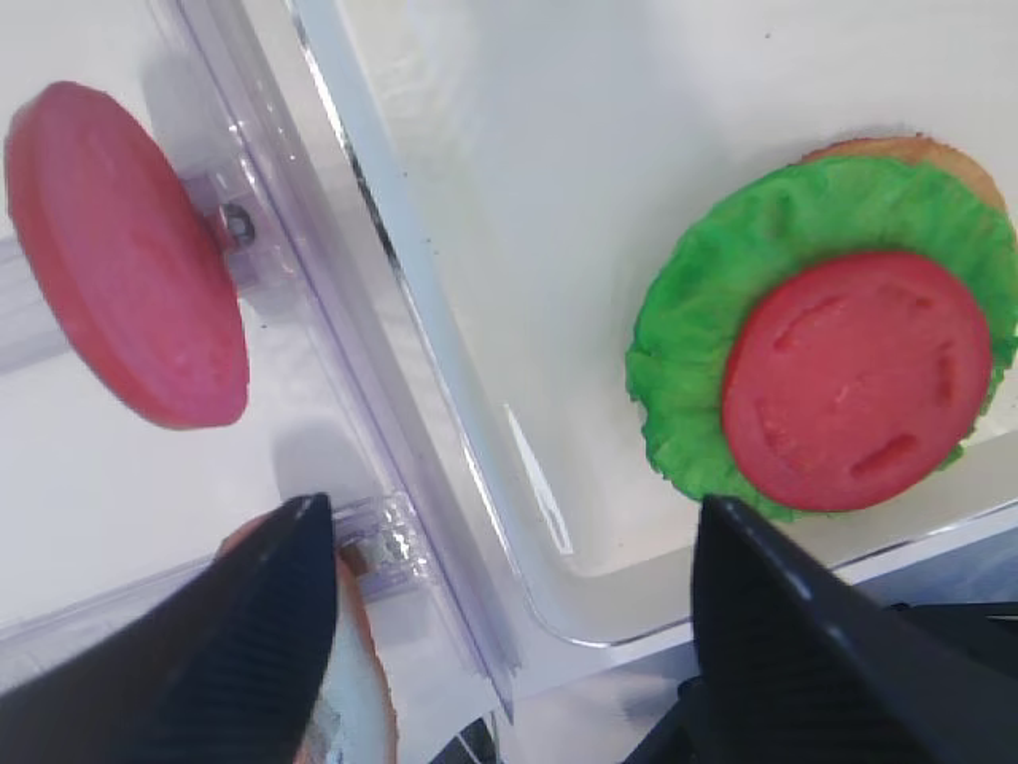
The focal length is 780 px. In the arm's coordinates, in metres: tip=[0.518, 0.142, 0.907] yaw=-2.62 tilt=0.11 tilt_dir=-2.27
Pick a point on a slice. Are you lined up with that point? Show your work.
Slice: pixel (129, 266)
Where the gripper would land: (467, 307)
Gap right in the image: about -0.069 m
Gap up in the image: about 0.032 m
Image right, in the arm's axes = (cos(yaw), sin(yaw)) = (cos(-2.62), sin(-2.62)) = (-0.867, -0.498)
Image up, in the arm's axes = (-sin(yaw), cos(yaw)) = (0.498, -0.867)
Move = gap right * image right + gap up * image up = -0.069 * (-0.867, -0.498) + 0.032 * (0.498, -0.867) = (0.076, 0.007) m
New position = tip + move = (0.518, 0.142) + (0.076, 0.007) = (0.594, 0.149) m
Length of the move = sqrt(0.076^2 + 0.007^2) = 0.076 m
Lined up (within 0.02 m)? 0.076 >= 0.02, so no
